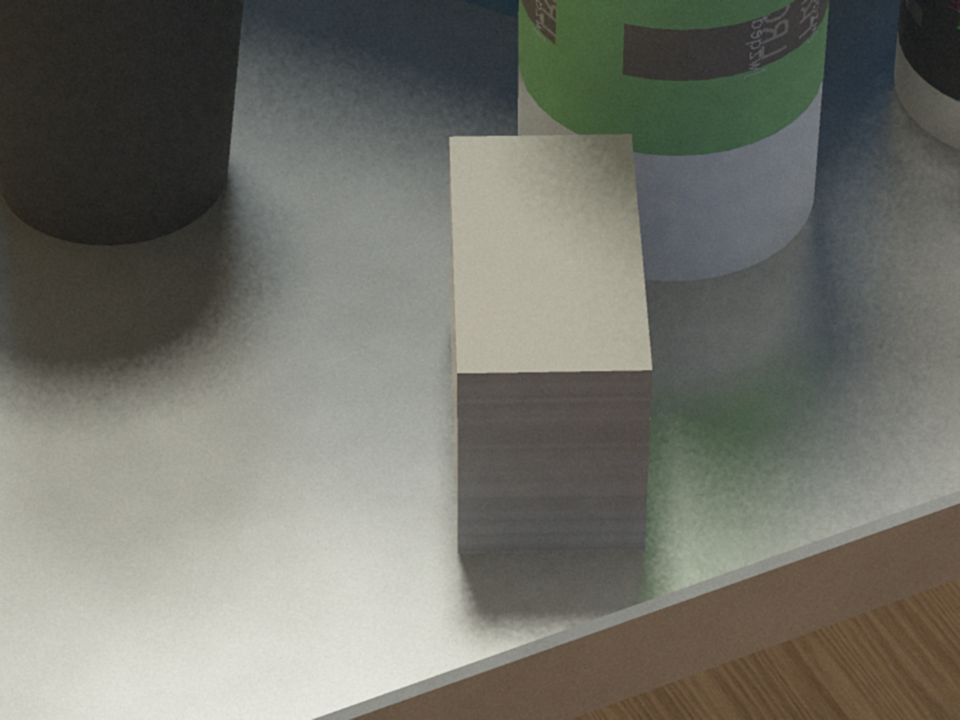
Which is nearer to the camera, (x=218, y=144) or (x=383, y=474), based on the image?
(x=383, y=474)

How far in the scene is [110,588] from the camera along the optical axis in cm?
90.3

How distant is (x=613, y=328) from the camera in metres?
0.885

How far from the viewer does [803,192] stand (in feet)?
3.250

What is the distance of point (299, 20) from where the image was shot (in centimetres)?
106.3

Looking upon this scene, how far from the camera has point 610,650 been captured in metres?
0.902

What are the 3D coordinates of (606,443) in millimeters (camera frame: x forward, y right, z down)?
(889, 28, 19)

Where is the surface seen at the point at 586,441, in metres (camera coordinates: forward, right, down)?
(0.889, 0.024, 0.018)

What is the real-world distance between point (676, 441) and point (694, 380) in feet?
0.073

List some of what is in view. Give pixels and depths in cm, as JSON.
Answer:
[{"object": "block", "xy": [548, 345], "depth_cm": 88.1}]

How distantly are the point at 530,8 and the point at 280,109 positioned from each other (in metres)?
0.102

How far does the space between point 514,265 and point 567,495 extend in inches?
2.12

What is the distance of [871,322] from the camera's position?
97.2 centimetres

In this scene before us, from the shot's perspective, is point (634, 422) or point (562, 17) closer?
point (634, 422)

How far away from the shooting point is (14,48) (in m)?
0.949

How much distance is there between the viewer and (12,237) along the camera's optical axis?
39.20 inches

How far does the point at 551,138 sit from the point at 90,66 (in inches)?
4.41
